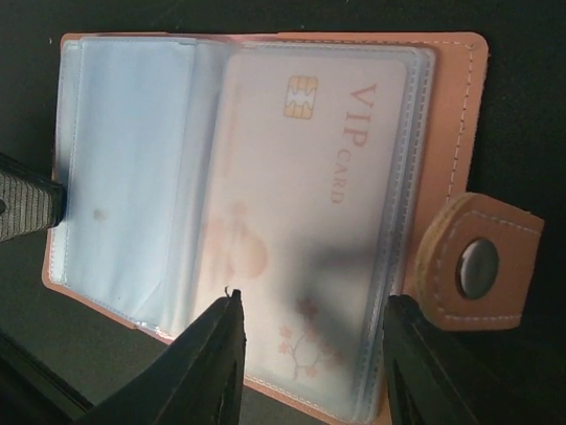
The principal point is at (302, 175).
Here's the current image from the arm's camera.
Input: In the camera's frame, with x right, y down, z forward, what is the (x, y, z) position of the pale VIP card in meters?
Output: (0.002, -0.014, 0.111)
